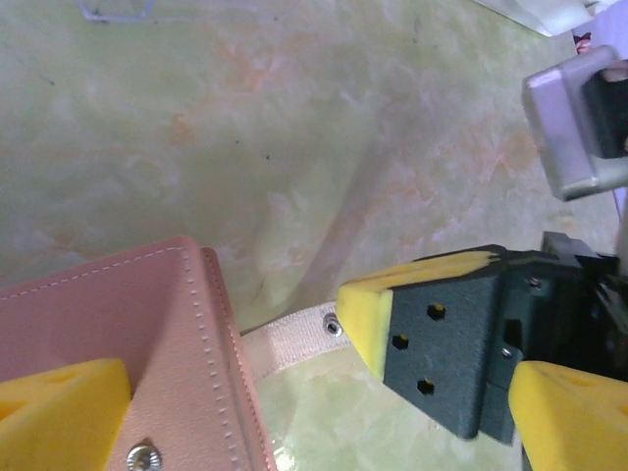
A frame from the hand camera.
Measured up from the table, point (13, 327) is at 3.6 centimeters.
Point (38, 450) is 7.3 centimeters above the table.
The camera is 15.8 centimeters above the table.
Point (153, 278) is 5.5 centimeters above the table.
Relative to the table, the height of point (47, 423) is 7.2 centimeters.
